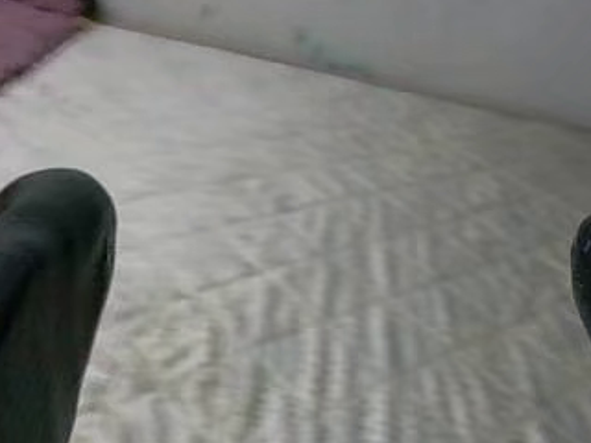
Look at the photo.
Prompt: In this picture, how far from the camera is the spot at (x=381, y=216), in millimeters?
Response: I'd say 969 mm.

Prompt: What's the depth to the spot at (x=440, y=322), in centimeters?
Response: I'd estimate 79.9 cm.

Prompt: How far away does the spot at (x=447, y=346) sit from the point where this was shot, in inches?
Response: The depth is 30.0 in.

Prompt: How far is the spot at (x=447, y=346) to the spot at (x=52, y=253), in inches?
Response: That's roughly 28.3 in.

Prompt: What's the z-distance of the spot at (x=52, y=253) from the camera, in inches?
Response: The camera is 3.1 in from the spot at (x=52, y=253).

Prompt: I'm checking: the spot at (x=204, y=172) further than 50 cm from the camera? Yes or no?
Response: Yes.

